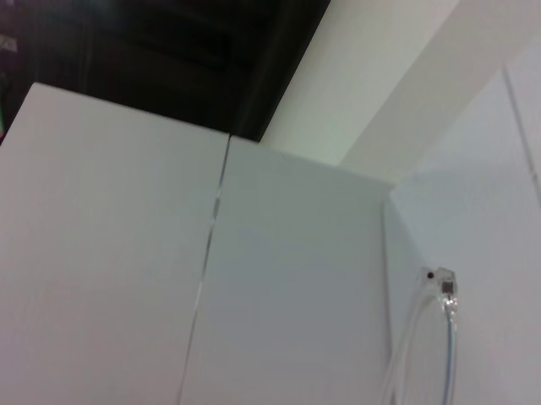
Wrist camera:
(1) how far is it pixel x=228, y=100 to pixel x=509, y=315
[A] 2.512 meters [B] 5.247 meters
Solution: A
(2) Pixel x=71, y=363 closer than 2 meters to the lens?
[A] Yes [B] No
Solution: A
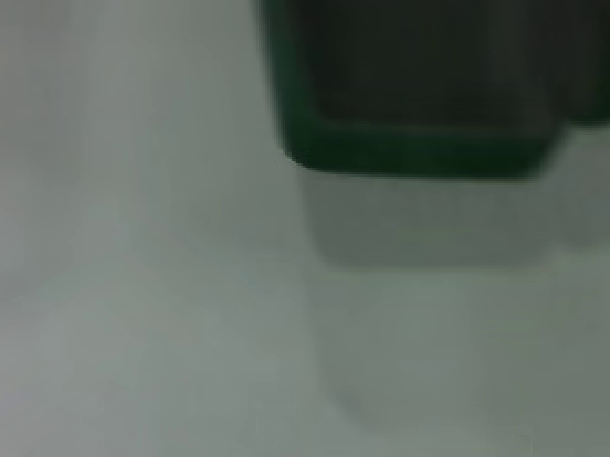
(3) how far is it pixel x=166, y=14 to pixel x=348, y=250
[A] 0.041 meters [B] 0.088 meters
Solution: B
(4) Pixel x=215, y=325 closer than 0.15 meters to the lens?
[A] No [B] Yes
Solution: A
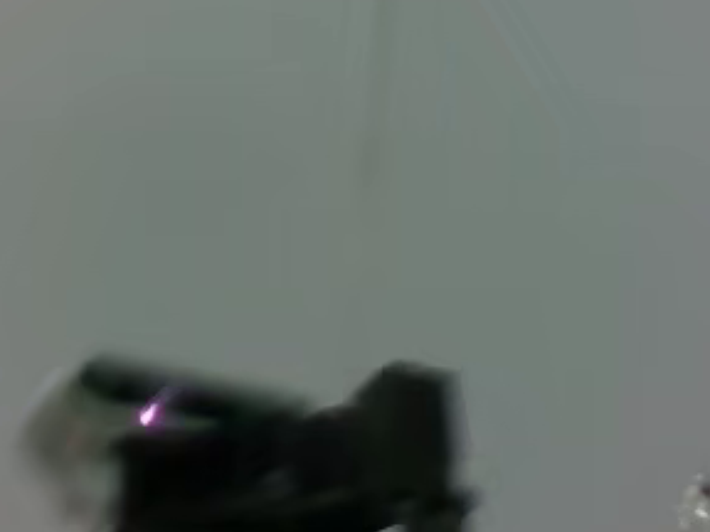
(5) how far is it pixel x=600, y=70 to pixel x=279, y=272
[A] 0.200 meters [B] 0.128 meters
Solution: A
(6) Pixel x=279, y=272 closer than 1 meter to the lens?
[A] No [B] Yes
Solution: B
